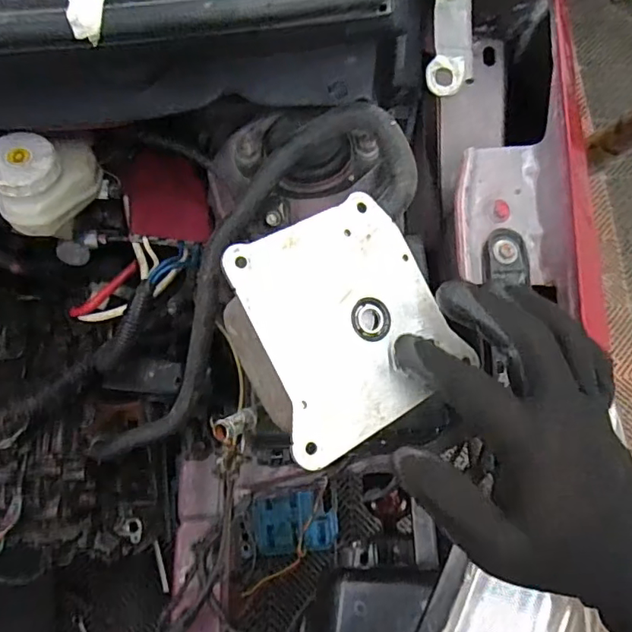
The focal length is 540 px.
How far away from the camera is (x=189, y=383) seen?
513mm

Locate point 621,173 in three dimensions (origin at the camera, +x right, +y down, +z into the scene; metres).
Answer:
(0.902, -0.421, 1.638)

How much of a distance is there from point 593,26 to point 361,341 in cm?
206.8

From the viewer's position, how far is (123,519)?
78.8cm

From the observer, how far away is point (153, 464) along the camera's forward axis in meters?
0.894

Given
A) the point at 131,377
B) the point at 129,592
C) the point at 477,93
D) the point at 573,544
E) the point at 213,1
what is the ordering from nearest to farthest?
the point at 573,544 → the point at 213,1 → the point at 477,93 → the point at 131,377 → the point at 129,592

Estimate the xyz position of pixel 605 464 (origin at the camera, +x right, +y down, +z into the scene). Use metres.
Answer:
(0.146, 0.075, 0.281)

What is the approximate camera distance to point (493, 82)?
1.479 ft

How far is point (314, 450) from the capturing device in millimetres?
285

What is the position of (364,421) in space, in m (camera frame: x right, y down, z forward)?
(0.026, 0.058, 0.300)

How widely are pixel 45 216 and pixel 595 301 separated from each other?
1.412 ft

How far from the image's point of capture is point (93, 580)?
122.9 cm

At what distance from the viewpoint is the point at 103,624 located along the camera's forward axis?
1241mm

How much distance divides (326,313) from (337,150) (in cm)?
22.6

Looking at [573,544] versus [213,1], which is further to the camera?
[213,1]

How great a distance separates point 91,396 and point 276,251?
1.416 ft

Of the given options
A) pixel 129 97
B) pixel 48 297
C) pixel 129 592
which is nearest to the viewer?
pixel 129 97

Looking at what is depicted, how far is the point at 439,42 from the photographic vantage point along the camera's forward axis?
36.6cm

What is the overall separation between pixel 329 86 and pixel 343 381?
10.73 inches

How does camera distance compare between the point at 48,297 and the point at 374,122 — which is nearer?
the point at 374,122

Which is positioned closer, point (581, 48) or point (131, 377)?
point (131, 377)

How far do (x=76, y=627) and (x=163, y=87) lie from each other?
1257mm

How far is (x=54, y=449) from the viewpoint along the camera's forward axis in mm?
637
